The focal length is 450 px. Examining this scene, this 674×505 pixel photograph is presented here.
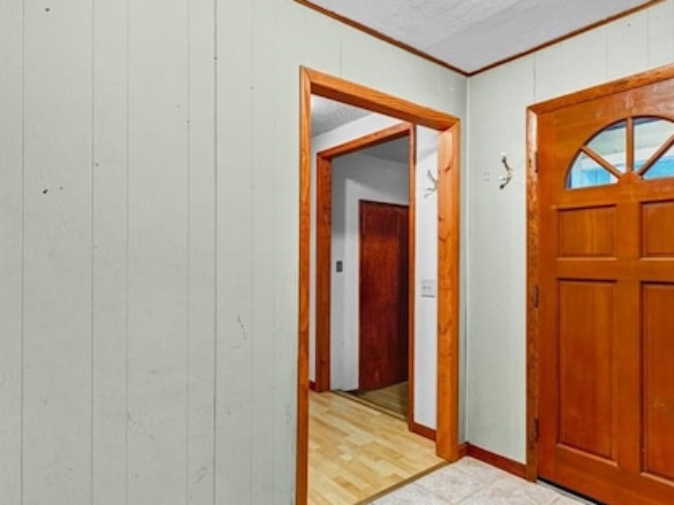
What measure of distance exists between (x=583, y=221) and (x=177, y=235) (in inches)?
74.8

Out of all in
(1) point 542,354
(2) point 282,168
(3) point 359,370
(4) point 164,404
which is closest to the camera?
(4) point 164,404

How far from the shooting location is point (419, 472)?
8.28 ft

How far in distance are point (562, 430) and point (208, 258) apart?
197cm

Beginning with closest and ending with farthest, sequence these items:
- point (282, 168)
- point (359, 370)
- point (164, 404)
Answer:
point (164, 404), point (282, 168), point (359, 370)

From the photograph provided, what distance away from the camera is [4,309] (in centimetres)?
137

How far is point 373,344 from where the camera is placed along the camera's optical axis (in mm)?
4405

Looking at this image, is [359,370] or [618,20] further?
[359,370]

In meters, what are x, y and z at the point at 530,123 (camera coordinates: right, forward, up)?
(1.06, 2.46, 0.70)

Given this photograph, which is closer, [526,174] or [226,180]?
[226,180]

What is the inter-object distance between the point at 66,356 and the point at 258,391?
2.33ft

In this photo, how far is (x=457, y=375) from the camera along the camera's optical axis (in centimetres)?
268

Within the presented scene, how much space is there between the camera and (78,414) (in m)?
1.47

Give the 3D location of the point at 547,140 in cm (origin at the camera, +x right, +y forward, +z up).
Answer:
(113, 238, 59)

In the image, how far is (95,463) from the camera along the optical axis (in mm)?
1489

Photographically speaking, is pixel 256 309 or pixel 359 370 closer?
pixel 256 309

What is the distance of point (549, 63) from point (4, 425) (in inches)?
110

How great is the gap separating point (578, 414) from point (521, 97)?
1.74 metres

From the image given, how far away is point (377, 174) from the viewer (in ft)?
15.2

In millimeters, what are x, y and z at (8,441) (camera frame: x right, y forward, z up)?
(-970, 1358, -565)

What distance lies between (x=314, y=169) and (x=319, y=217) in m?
0.47

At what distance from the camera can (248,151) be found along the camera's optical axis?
189 cm

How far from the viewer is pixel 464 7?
2090 mm
